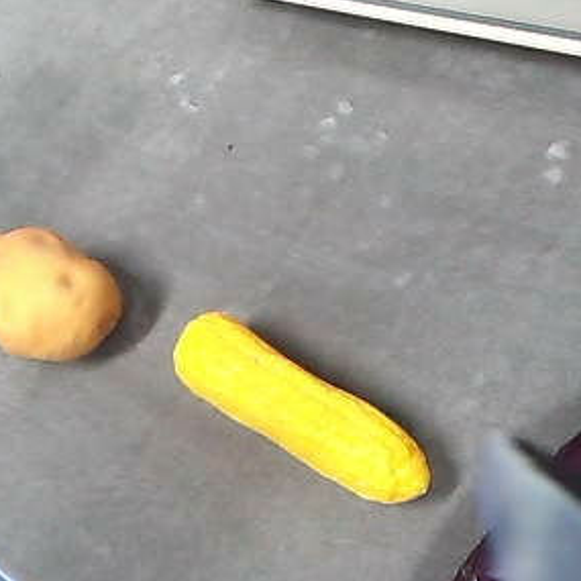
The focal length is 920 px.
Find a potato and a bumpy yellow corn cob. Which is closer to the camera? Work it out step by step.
Potato: at (45, 298), depth ~ 44.5 cm
Bumpy yellow corn cob: at (227, 363), depth ~ 40.3 cm
Compare the depths: 40.3 < 44.5
Closer to the camera: bumpy yellow corn cob
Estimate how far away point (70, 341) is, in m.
0.449
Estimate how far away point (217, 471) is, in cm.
41.6
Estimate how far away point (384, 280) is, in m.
0.438
